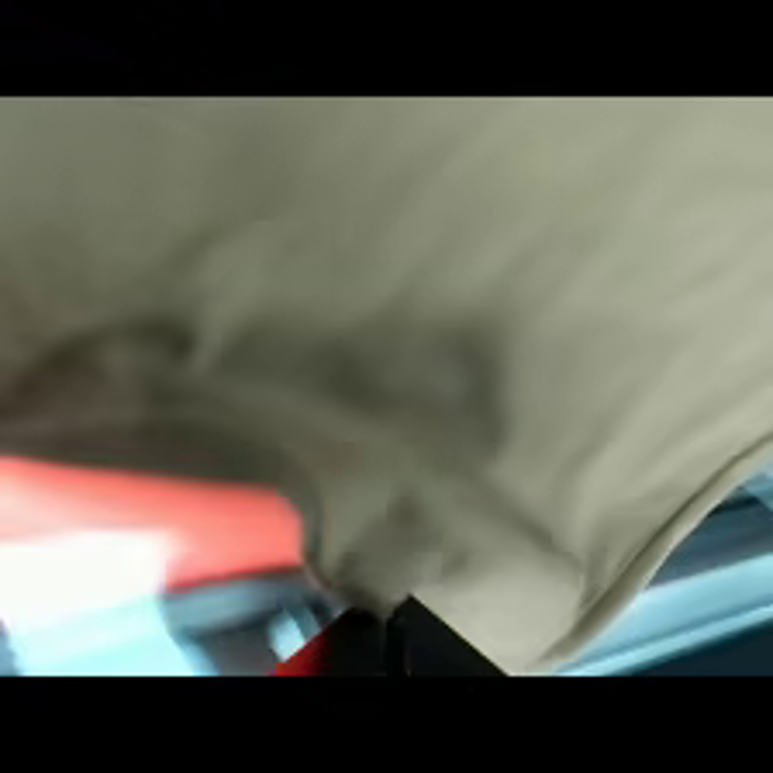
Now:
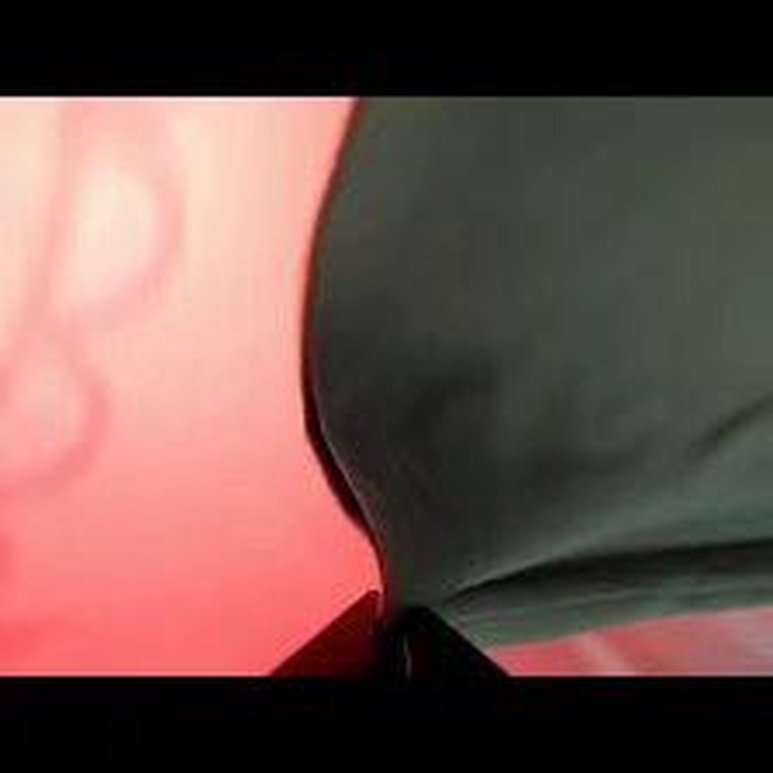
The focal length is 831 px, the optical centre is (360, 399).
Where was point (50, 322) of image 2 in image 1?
out of view
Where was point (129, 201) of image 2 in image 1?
out of view
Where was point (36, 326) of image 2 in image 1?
out of view
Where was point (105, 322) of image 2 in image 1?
out of view
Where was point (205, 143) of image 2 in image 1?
out of view
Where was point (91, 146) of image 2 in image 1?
out of view
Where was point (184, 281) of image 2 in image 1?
out of view
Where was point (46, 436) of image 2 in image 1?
out of view
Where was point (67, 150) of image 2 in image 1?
out of view
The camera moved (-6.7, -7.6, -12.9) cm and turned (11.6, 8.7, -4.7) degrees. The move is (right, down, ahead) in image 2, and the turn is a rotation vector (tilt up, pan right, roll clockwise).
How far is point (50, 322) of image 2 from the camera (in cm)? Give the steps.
Same point in image 1: out of view, so can't triangulate
Depth ≈ 19.0 cm
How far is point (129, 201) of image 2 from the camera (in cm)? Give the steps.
Same point in image 1: out of view, so can't triangulate
Depth ≈ 18.5 cm
